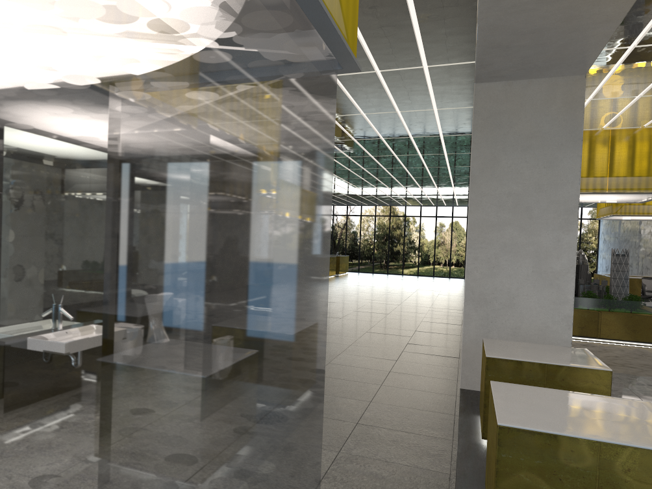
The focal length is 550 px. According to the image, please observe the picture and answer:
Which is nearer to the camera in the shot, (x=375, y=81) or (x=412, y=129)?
(x=375, y=81)

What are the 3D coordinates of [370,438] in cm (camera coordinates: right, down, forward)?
(53, 249, 739)

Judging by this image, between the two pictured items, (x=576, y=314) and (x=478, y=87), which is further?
(x=576, y=314)

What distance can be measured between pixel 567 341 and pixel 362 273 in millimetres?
40145

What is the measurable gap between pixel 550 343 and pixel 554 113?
3.81 m

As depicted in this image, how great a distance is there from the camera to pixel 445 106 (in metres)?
14.6

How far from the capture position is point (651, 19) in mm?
9454

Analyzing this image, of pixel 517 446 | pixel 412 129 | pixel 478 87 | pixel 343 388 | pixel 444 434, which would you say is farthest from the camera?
pixel 412 129

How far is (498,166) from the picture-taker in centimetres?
1053

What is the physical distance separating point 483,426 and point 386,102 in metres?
8.66

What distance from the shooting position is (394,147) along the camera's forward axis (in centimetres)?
2038

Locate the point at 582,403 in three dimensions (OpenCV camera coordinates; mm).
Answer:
(2186, 1407, 5537)

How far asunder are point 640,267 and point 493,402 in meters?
34.2

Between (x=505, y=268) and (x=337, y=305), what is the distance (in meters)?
12.9

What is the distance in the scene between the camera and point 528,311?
34.2ft

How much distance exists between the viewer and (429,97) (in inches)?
536

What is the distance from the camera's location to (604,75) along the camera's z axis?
12283 mm

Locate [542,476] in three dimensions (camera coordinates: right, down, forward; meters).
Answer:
(1.55, 1.73, 4.59)

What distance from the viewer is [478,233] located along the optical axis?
10589mm

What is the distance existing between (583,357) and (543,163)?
368cm

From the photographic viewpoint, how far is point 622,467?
4.48m

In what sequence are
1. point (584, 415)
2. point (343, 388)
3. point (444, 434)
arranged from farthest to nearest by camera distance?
point (343, 388) → point (444, 434) → point (584, 415)

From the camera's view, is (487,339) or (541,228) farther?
(541,228)
